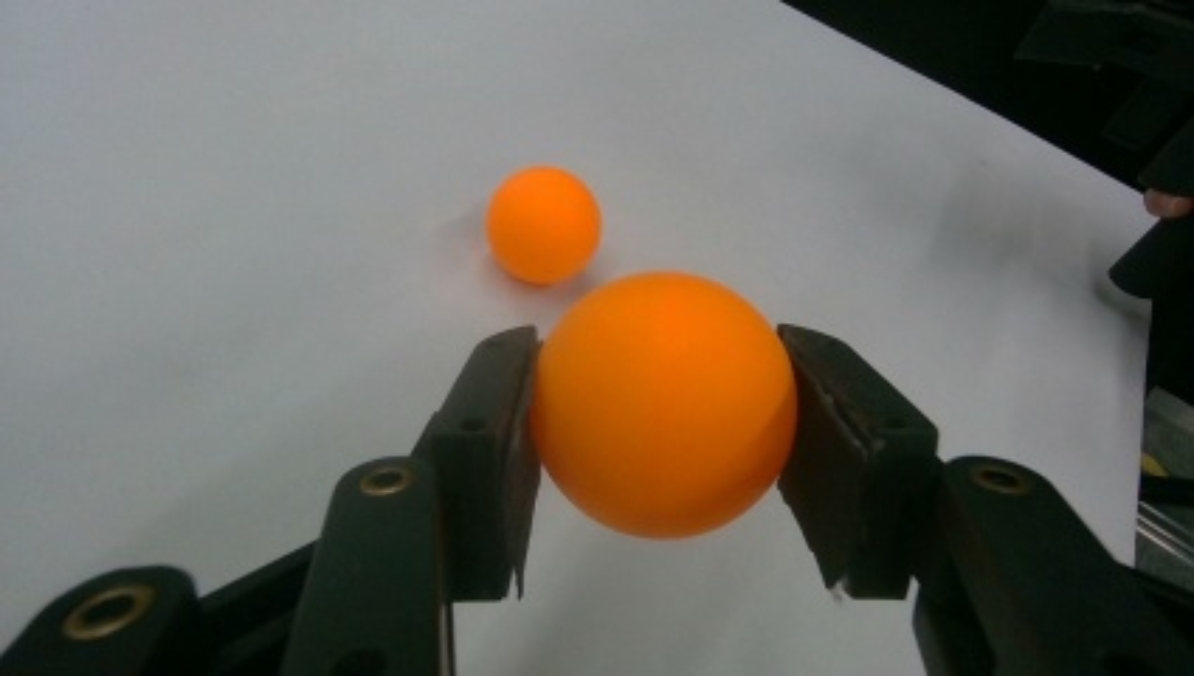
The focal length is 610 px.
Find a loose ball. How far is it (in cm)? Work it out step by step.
Position in the image: (544, 223)
Endpoints: (543, 167), (543, 285)
Apparent size = 285 - 167 = 118 px
Real size ~ 3.9 cm
Distance = focal length * real size / apparent size = 610 * 3.9 / 118 = 20.2 cm
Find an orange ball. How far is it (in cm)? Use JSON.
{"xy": [663, 407], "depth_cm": 6.8}
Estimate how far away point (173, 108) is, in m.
0.234
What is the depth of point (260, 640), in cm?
6.1
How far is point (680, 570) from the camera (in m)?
0.170
